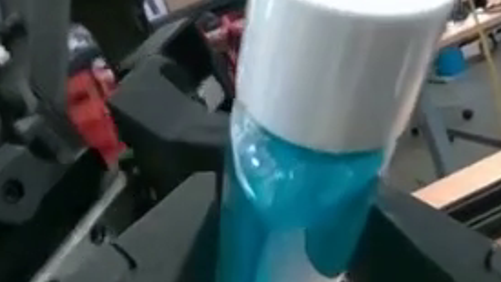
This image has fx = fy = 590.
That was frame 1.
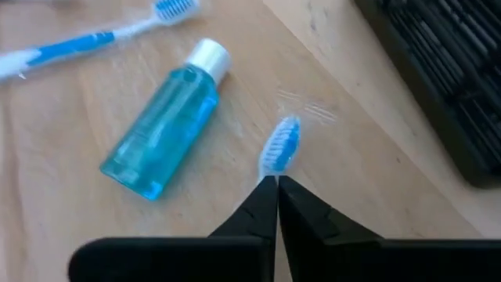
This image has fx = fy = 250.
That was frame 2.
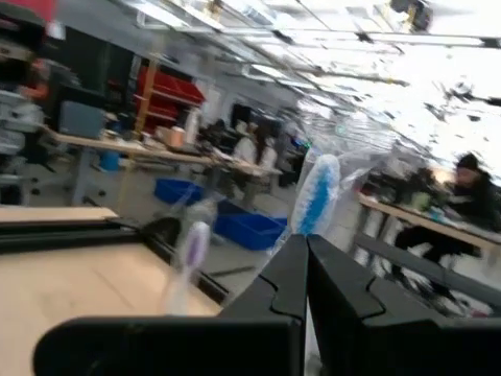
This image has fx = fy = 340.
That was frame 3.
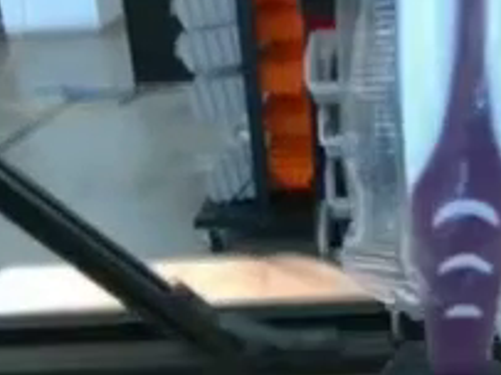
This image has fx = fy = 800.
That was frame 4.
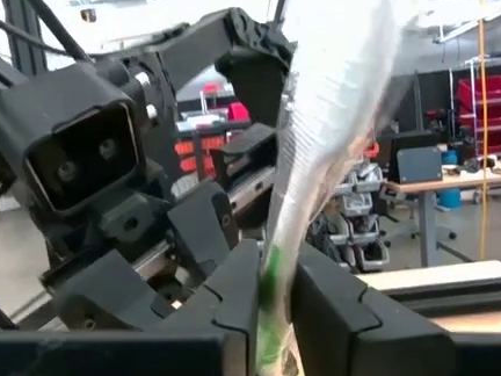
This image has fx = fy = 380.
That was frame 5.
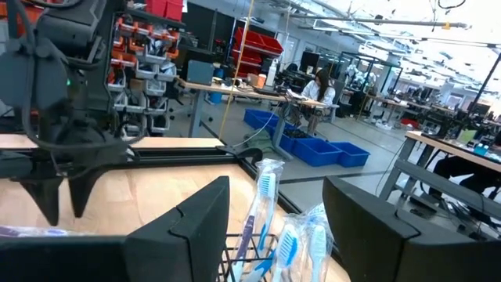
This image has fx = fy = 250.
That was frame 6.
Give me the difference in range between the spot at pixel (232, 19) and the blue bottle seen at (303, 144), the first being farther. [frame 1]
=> Close to 202.0 centimeters.
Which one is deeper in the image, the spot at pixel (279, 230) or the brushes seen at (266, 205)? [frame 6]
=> The spot at pixel (279, 230) is the more distant one.
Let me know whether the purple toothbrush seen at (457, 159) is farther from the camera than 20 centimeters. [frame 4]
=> No.
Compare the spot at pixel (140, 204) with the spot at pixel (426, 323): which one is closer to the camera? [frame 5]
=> Closer: the spot at pixel (426, 323)
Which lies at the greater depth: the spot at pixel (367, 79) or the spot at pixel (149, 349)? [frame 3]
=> The spot at pixel (367, 79) is deeper.
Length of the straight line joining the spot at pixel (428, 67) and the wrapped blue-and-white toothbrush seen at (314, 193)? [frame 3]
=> Straight line: 473.7 centimeters.
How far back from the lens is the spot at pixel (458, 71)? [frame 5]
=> It's 439.3 centimeters away.
